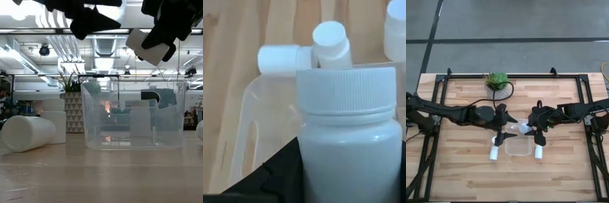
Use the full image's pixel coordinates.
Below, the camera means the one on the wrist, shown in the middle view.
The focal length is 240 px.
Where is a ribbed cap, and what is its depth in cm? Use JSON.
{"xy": [347, 87], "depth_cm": 6.9}
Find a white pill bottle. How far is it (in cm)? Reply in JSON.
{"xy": [349, 156], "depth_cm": 7.1}
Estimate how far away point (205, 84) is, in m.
0.346
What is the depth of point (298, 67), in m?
0.297
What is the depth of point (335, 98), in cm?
7.0
